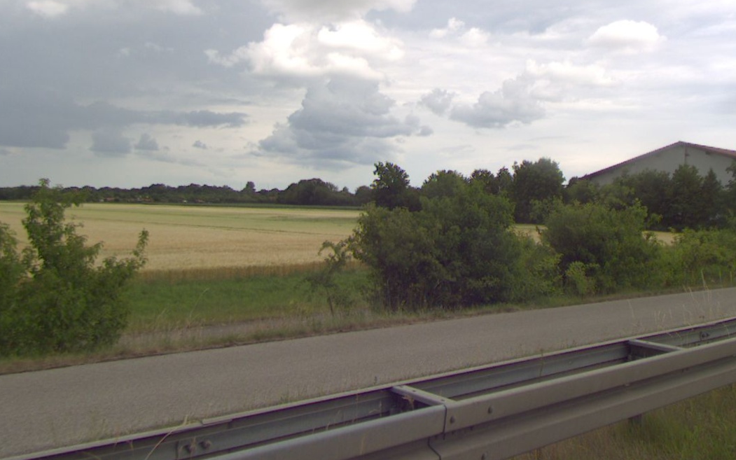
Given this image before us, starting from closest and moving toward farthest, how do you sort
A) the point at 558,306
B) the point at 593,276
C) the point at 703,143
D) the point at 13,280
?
1. the point at 13,280
2. the point at 558,306
3. the point at 593,276
4. the point at 703,143

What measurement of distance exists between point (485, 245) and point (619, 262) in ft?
14.8

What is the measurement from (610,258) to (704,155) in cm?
7095

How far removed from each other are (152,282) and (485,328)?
570 inches

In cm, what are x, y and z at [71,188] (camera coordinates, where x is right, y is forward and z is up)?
(-378, 903, 50)

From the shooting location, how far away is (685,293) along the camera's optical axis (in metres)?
14.6

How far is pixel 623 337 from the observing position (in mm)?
8836

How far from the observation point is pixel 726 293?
1477 centimetres

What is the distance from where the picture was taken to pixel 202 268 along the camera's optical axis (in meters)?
23.1

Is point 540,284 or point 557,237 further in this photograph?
point 557,237

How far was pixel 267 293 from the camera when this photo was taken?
814 inches

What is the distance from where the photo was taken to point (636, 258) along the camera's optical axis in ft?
53.4

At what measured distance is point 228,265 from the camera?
77.6ft

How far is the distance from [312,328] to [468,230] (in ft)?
15.5

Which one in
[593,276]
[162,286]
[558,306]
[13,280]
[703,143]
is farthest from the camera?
[703,143]

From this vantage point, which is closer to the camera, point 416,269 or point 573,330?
point 573,330

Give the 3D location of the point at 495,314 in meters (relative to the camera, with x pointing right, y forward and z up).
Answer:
(2.05, 11.03, -1.30)

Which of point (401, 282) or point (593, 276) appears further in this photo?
point (593, 276)

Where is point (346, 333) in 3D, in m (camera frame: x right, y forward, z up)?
(-0.27, 9.09, -1.31)

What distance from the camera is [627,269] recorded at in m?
16.1

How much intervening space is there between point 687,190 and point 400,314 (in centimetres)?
6344

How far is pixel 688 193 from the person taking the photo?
213 feet

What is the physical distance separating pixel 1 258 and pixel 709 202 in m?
67.3
